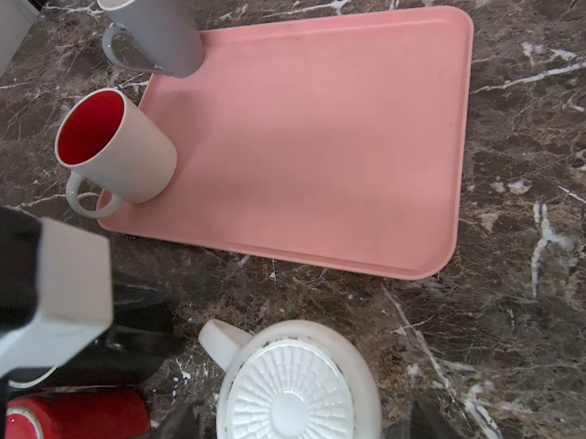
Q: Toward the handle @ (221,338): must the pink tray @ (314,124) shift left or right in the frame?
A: left
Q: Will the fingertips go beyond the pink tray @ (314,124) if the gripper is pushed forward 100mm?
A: No
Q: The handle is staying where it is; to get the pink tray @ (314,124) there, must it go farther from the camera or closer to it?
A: closer
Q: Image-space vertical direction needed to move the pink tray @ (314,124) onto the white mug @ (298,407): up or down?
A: down
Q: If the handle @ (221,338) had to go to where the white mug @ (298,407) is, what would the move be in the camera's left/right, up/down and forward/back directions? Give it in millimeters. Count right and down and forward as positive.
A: [47, 26, -25]
